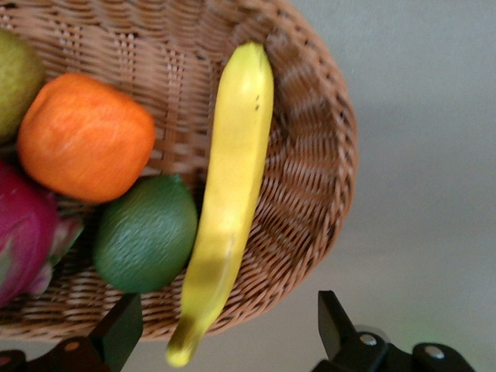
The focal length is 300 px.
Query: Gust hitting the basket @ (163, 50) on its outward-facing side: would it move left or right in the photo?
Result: right
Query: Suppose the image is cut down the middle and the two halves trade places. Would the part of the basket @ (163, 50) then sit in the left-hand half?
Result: no
